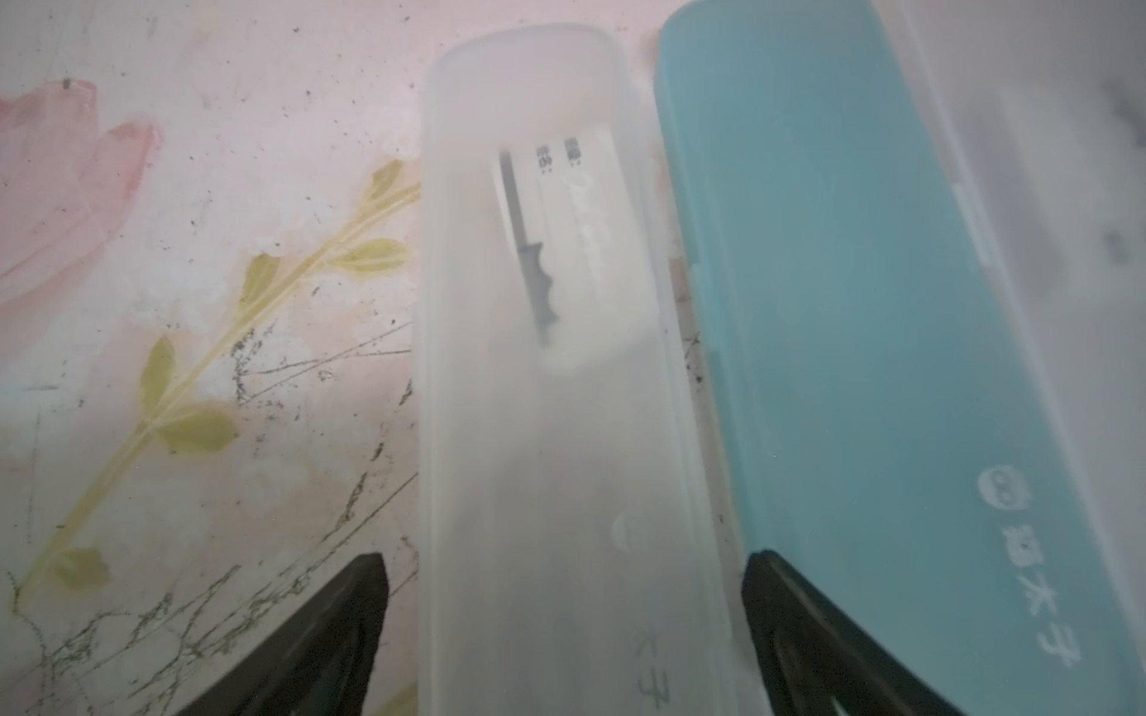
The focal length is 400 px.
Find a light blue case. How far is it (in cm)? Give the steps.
Location: (901, 481)
Endpoints: (721, 432), (1006, 325)
Size in the image = √((1006 − 721)² + (432 − 325)²) = 304 px
Physical size ≈ 8.1 cm
Distance = focal length × physical size ÷ size in the image = 400 × 8.1 ÷ 304 = 10.7 cm
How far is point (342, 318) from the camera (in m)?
0.142
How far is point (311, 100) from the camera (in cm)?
16.8
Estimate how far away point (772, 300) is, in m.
0.115
